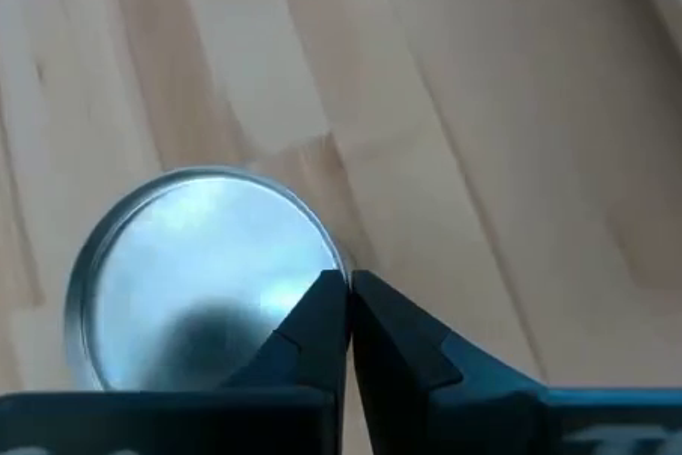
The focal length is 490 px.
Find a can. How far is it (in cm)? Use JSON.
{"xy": [208, 250], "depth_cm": 12.0}
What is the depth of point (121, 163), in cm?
23.1
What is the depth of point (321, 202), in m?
0.208
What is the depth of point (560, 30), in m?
0.196
